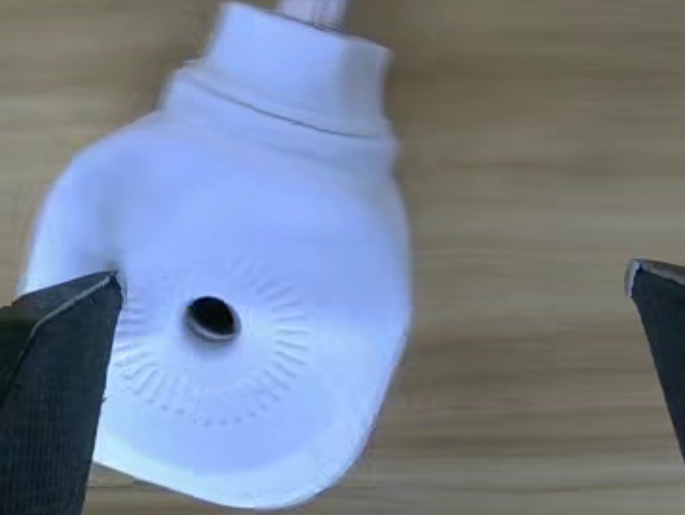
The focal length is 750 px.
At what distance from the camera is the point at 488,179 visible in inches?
5.09

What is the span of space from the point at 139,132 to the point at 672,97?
8.8 centimetres

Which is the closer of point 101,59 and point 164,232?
point 164,232

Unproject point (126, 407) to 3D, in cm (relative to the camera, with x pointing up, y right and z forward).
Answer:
(-2.3, -3.3, 11.2)

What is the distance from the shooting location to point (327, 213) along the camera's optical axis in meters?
0.104

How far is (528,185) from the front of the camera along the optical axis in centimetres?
13.0

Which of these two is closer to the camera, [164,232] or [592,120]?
[164,232]

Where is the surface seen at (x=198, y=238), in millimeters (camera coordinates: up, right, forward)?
(3, -20, 104)

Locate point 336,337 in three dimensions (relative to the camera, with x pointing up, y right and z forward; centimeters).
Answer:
(-1.2, -0.1, 10.8)

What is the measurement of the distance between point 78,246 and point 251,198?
1.05 inches

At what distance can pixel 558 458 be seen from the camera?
14.7 cm

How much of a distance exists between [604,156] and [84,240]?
0.285 ft

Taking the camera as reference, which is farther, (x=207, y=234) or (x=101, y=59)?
(x=101, y=59)

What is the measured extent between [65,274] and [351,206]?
4.3 centimetres

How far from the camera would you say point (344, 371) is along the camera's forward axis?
110 mm

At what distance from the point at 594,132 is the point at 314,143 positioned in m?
0.052

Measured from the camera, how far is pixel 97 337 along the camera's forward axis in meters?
0.091

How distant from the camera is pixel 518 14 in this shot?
121 millimetres

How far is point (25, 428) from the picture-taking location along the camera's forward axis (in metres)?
0.070

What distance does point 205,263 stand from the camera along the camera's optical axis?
4.12 inches

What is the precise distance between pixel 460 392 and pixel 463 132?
0.050m
